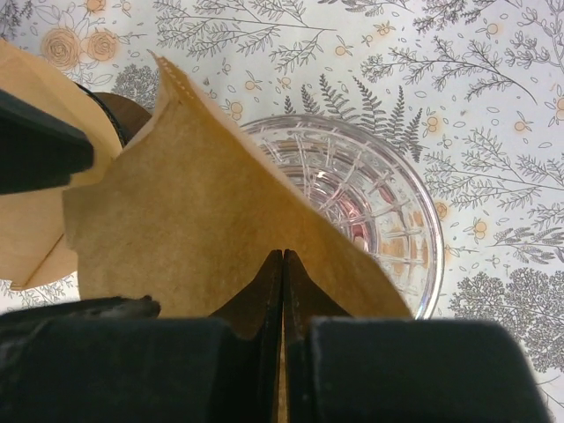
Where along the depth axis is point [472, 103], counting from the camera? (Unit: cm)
31.2cm
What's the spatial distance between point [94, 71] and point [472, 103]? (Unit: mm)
356mm
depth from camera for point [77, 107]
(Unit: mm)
151mm
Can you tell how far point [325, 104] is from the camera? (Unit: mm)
319mm
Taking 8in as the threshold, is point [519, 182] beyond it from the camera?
yes
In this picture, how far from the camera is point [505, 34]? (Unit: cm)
30.3cm
